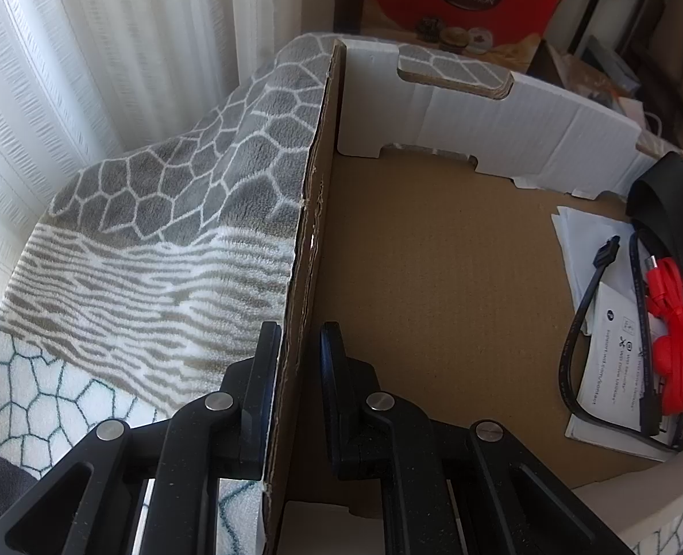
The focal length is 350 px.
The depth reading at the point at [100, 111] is 23.8 cm.
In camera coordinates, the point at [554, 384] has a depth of 13.2 cm.
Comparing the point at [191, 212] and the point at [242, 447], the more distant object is the point at [191, 212].
